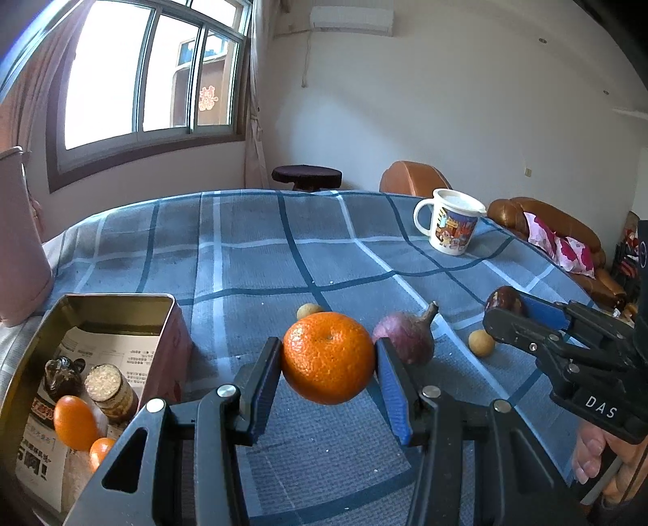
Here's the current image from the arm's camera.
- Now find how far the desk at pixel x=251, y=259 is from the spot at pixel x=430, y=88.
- roughly 2.57 metres
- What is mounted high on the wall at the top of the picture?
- It is a white air conditioner.
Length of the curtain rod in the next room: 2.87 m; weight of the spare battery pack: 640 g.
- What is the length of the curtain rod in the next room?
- 2.87 m
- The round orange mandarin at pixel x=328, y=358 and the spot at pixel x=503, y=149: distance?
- About 2.92 metres apart.
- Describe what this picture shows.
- Black gripper jaws are around an orange fruit on a blue checked cloth, with an onion, a mug, a box of small items and a second gripper nearby, in a room with a window and brown leather seats.
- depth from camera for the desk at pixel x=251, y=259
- I'd estimate 0.30 metres.
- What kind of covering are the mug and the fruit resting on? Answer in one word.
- Tablecloth
